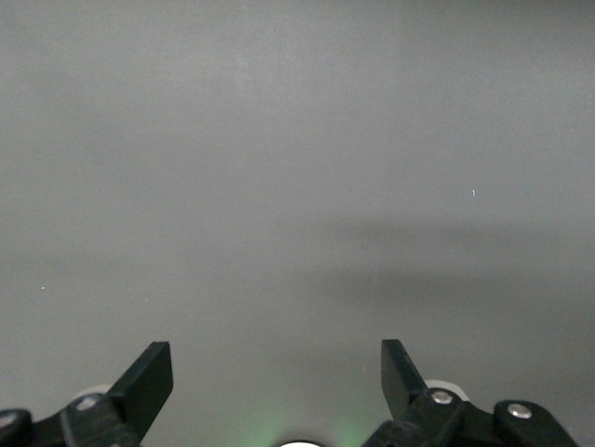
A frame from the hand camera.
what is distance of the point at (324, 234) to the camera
55.3cm
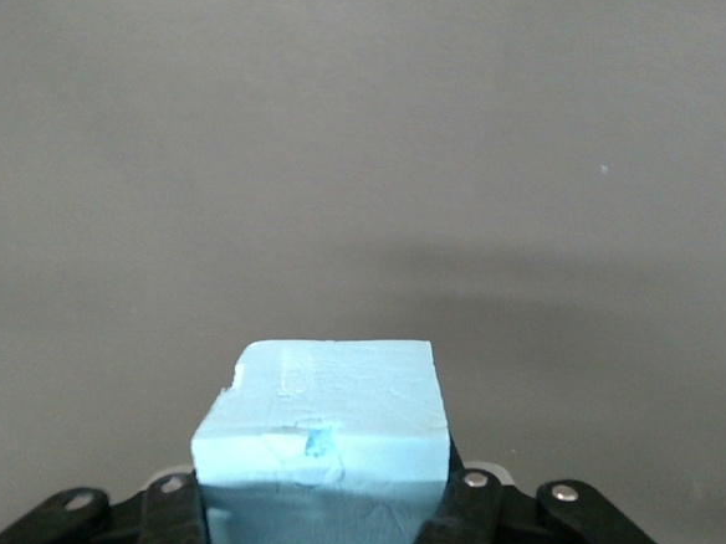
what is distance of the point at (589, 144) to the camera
49.3cm
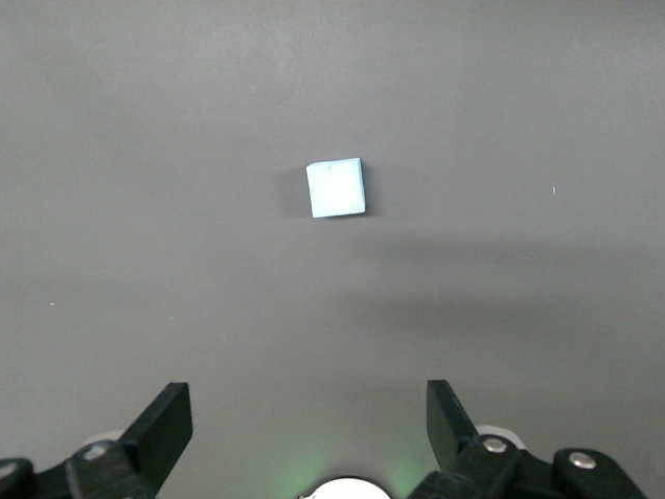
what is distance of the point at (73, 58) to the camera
50.3cm
